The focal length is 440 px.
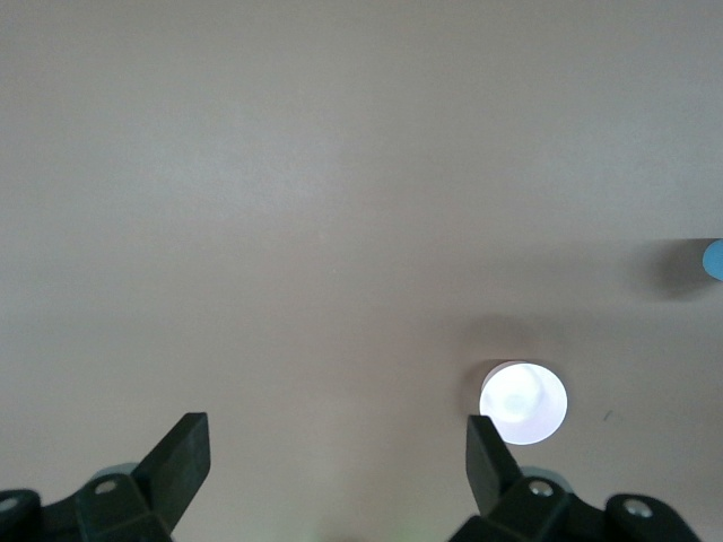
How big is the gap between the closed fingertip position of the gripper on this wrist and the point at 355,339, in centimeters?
47.8

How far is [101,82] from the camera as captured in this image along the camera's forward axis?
0.605 meters

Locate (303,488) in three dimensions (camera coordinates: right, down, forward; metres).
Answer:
(-0.097, 0.333, 0.682)

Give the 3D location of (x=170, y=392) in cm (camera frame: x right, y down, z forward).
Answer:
(-30.0, 17.9, 67.1)

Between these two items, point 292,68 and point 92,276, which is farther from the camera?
point 92,276

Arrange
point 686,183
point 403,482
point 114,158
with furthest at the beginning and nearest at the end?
point 403,482
point 114,158
point 686,183

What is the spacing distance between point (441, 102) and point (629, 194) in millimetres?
285

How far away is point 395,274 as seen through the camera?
624 mm

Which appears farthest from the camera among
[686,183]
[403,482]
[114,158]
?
[403,482]

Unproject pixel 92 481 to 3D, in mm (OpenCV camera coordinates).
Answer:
(-68, 51, 107)

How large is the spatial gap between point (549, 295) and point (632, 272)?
4.57 inches

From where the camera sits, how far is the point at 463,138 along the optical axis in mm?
590

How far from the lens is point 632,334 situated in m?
0.617

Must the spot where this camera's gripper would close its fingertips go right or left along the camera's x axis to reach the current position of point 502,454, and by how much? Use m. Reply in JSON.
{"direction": "right", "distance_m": 0.049}

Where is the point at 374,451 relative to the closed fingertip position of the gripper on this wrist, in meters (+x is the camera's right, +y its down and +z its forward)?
(0.025, 0.205, 0.502)

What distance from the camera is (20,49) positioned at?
60.4 centimetres

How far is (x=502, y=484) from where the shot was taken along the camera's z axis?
11.4 centimetres

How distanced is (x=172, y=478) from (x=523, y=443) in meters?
0.591

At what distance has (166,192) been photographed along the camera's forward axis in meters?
0.624

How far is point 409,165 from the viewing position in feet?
1.967

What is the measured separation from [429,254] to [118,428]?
556 millimetres

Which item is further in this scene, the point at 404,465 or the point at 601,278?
the point at 404,465

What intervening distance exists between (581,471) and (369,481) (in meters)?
0.319

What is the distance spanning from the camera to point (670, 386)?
62.5 cm

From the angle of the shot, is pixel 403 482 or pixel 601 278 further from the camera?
pixel 403 482

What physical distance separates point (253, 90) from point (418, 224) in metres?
0.291

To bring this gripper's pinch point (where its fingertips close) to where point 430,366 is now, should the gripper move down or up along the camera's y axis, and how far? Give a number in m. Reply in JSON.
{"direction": "down", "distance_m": 0.070}
